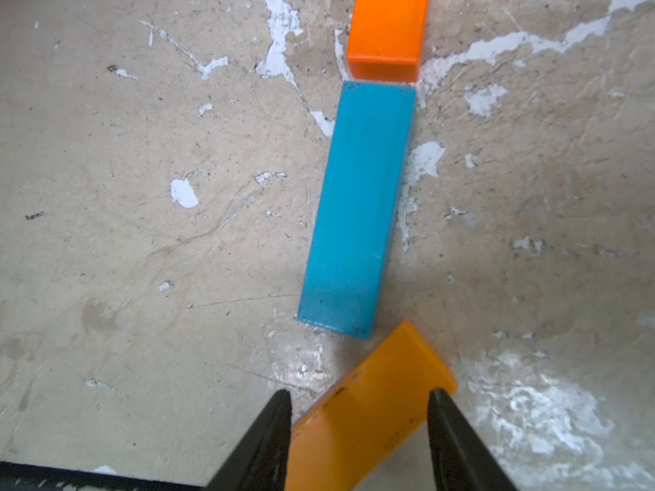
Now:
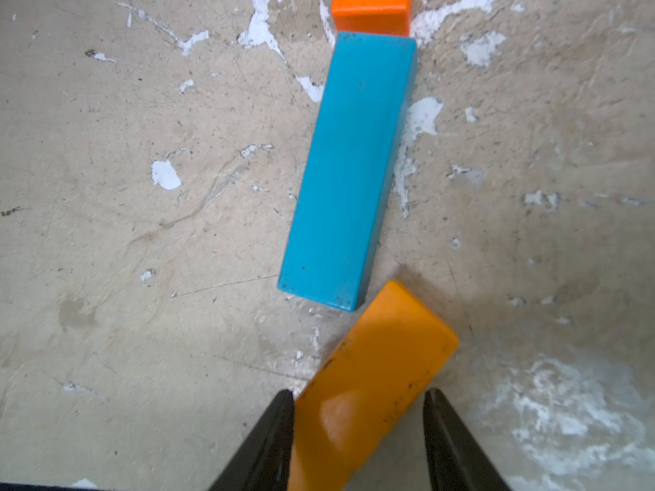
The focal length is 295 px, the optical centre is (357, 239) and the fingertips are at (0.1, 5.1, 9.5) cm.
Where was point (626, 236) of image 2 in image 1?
[601, 283]
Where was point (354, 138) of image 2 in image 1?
[362, 181]
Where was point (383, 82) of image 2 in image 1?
[391, 131]
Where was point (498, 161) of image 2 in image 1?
[492, 206]
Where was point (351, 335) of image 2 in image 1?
[363, 369]
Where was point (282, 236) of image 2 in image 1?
[292, 259]
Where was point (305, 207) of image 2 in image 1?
[320, 238]
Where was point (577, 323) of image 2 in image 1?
[552, 357]
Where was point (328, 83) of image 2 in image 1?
[338, 121]
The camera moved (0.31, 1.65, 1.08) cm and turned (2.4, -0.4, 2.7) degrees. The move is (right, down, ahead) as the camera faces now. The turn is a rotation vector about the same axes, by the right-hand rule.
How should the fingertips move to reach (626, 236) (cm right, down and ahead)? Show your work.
In image 1: (601, 283)
Lens distortion: small
Without the rotation = (601, 283) rotated by (-2.4, 0.4, -2.7) degrees = (608, 284)
Parallax in y = 284 - 236 = 48 px
Pixels from centre = 284 - 239 = 45 px
Depth = (focal length * move down - pixels from centre * move ahead) / parallax = (295 * 1.65 - 45 * 1.08) / 48 = (486.75 - 48.6) / 48 = 438.15 / 48 = 9.1 cm
Right of the camera = (x - centre x) * depth / focal length = (626 - 357) * 9.1 / 295 = 8.3 cm
Down from the camera = (y - centre y) * depth / focal length = (236 - 239) * 9.1 / 295 = -0.1 cm
From the fingertips = (right, down, depth) - fingertips = (8.3, -0.1, 9.1) - (0.1, 5.1, 9.5) = (8.2, -5.2, -0.4) cm
Would the fingertips close on that exact spot? no
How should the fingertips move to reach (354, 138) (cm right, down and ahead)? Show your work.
In image 1: (362, 181)
Lens distortion: small
Without the rotation = (362, 181) rotated by (-2.4, 0.4, -2.7) degrees = (362, 194)
Parallax in y = 194 - 138 = 56 px
Pixels from centre = 194 - 239 = -45 px
Depth = (focal length * move down - pixels from centre * move ahead) / parallax = (295 * 1.65 - (-45) * 1.08) / 56 = (486.75 - (-48.6)) / 56 = 535.35 / 56 = 9.6 cm
Right of the camera: about -0.1 cm
Down from the camera: about -3.1 cm
From the fingertips = (right, down, depth) - fingertips = (-0.1, -3.1, 9.6) - (0.1, 5.1, 9.5) = (-0.2, -8.2, 0.1) cm
Would the fingertips close on that exact spot? no
